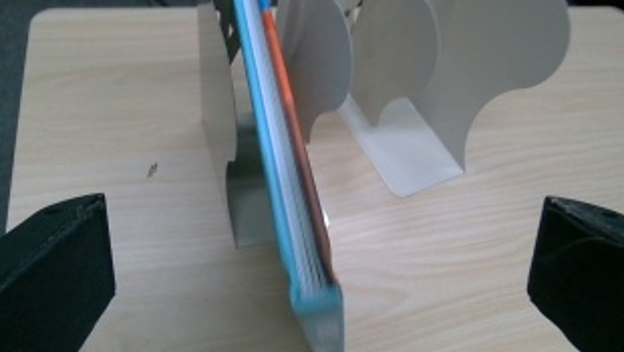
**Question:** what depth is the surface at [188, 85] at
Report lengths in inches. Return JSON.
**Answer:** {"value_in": 17.1}

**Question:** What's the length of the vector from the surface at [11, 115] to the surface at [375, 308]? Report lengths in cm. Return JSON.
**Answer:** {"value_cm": 113.9}

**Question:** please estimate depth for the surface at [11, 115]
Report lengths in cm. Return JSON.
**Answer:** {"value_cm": 108.1}

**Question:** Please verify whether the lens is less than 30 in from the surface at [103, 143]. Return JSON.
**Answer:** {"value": true}

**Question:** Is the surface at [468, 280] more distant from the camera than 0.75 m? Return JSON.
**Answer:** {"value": false}

